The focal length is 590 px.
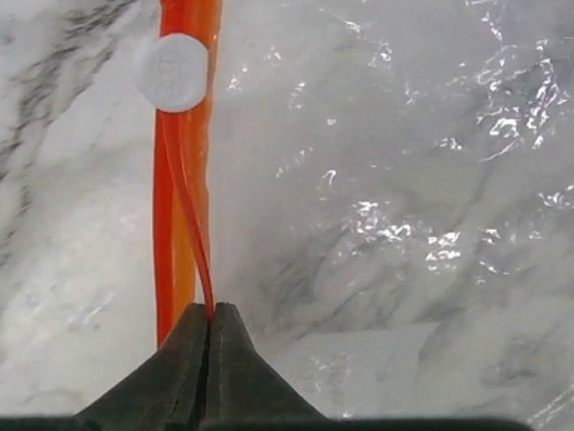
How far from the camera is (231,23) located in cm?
21.1

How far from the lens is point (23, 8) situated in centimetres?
20.7

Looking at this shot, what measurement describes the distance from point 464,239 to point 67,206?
148 mm

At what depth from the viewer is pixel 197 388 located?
9.1 cm

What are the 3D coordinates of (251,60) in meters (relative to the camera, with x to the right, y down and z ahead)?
(-0.013, -0.056, 0.213)

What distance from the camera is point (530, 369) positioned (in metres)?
0.229

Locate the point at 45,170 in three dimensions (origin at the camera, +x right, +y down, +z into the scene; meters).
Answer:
(-0.090, -0.017, 0.213)

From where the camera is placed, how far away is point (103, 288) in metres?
0.218

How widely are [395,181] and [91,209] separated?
0.113 metres

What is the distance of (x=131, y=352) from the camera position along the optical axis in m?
0.221

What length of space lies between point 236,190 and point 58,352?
9.4 cm

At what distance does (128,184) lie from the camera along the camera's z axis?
21.5 cm

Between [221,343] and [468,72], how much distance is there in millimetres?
151

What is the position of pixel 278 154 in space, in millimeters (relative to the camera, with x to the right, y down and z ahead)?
(-4, -22, 216)

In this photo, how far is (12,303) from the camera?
0.217 meters

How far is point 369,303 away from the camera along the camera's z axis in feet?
0.733

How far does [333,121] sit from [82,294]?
11.4cm

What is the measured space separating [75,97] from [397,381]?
0.162 m
